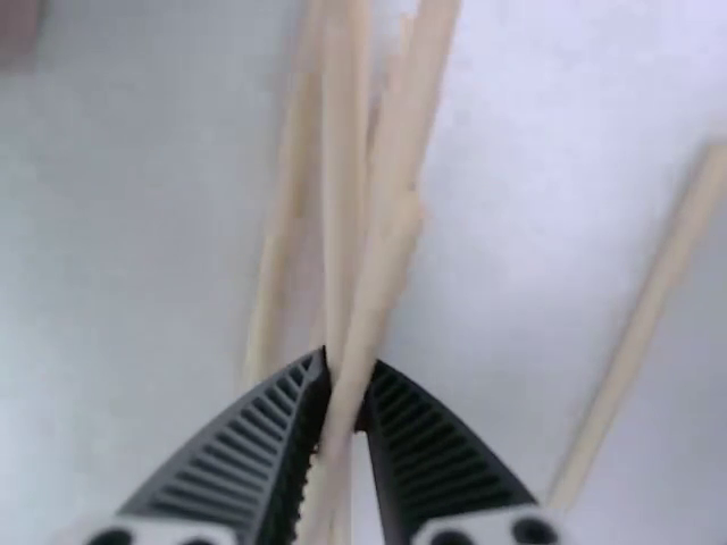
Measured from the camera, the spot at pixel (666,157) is 11.4 cm away.
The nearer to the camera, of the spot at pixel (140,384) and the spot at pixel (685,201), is the spot at pixel (685,201).
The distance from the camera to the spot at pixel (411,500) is 8.9 cm.
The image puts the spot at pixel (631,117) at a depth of 10.9 cm.
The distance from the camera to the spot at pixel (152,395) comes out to 14.5 cm.
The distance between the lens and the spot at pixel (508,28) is 10.1 cm.
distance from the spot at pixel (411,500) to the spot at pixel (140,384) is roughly 8.7 cm
